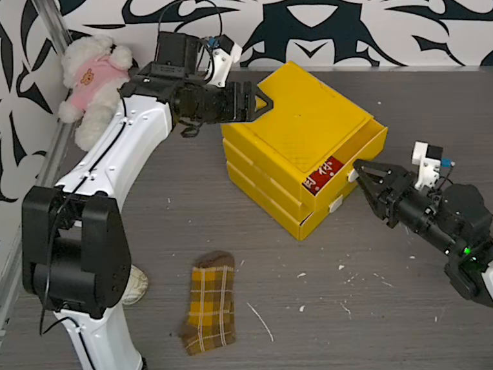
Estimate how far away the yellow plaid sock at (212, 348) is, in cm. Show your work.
Endpoints: (190, 356), (235, 340)
Physical size ≈ 7.7 cm
Apparent size = sqrt((235 - 190)^2 + (356 - 340)^2) = 48 px
Focal length ≈ 490 px
Depth = focal length * physical size / apparent size = 490 * 7.7 / 48 = 78.6 cm
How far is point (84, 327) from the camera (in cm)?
53.9
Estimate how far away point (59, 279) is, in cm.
49.8
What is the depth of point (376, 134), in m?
0.82
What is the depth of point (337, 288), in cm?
88.7
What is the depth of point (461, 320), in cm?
85.3
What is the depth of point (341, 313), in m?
0.86
